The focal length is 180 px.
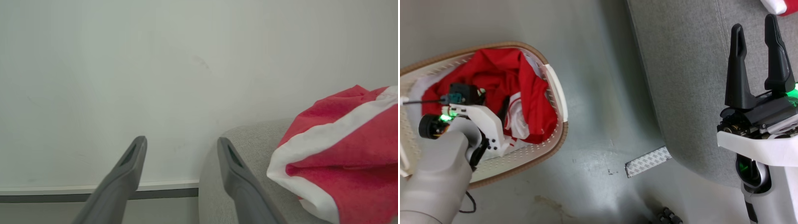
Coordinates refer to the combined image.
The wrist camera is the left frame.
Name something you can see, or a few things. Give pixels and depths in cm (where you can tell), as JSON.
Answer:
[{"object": "seat", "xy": [258, 134], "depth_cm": 29.3}, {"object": "baseboard", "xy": [59, 191], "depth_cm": 50.5}, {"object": "white band", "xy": [321, 137]}]

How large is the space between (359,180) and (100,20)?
45.9 centimetres

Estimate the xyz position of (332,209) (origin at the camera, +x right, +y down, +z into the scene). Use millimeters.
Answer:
(97, 71, 128)

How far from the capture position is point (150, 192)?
551 mm

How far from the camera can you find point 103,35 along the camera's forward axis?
371mm

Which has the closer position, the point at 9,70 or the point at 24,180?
the point at 9,70

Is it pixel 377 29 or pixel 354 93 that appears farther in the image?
pixel 377 29

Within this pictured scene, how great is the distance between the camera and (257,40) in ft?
1.342

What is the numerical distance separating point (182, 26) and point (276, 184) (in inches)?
13.31

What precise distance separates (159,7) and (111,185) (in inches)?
15.06

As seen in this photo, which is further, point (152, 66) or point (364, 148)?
point (152, 66)

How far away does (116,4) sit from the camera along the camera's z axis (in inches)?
13.94

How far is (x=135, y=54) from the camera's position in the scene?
39.3cm

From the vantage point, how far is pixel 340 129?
0.144 metres

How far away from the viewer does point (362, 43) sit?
0.430 m

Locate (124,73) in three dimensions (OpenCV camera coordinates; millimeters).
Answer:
(-172, -89, 405)

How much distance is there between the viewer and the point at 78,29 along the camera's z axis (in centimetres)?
36.1

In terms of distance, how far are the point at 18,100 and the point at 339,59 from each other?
77.5cm
